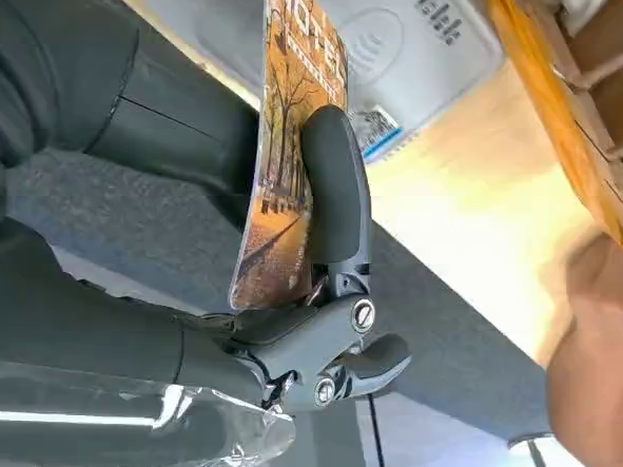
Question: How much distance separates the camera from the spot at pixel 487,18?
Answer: About 16.8 centimeters

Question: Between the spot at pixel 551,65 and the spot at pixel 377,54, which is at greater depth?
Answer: The spot at pixel 377,54

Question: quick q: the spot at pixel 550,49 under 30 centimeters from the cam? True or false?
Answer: True

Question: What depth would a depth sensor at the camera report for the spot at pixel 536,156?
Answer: About 27.3 centimeters

